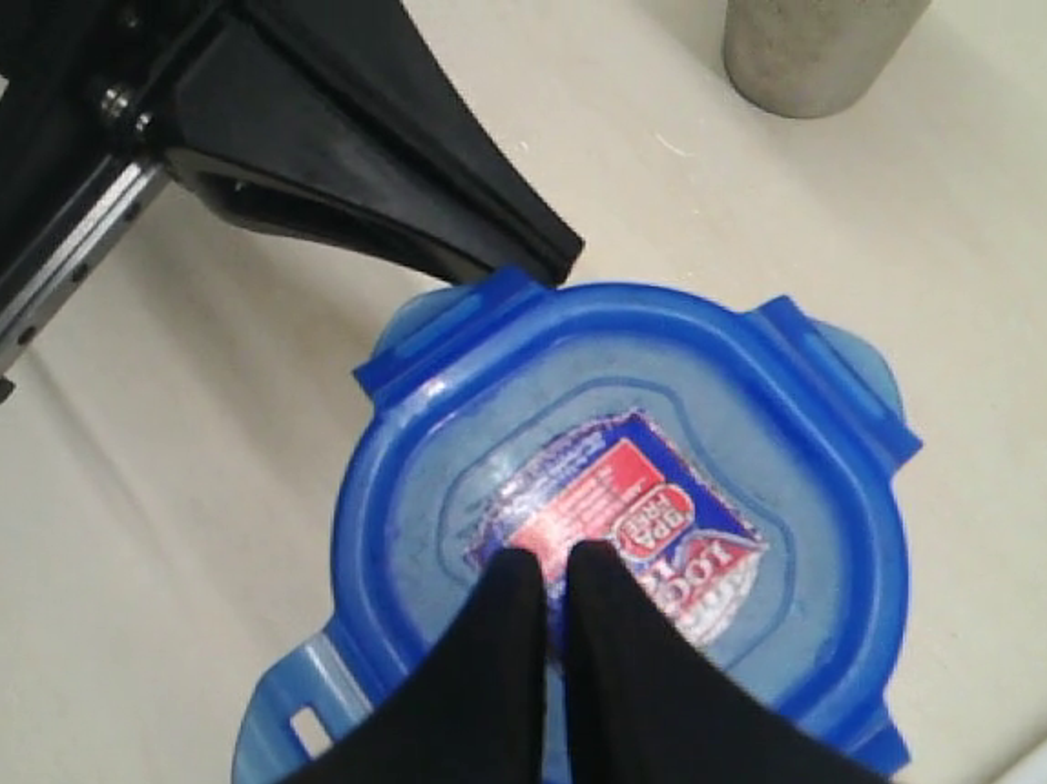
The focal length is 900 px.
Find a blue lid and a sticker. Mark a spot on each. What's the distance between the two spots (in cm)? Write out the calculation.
Blue lid: at (792, 529), depth ≈ 13.5 cm
Sticker: at (664, 529), depth ≈ 13.4 cm
Offset in the image plane ≈ 1.9 cm
Depth offset = 13.5 - 13.4 = 0.1 cm
Straight-line distance = sqrt(offset in the image plane^2 + depth offset^2) = sqrt(1.9^2 + 0.1^2) = 1.9 cm
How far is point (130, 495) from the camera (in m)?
0.32
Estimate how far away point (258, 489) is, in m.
0.32
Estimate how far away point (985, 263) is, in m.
0.33
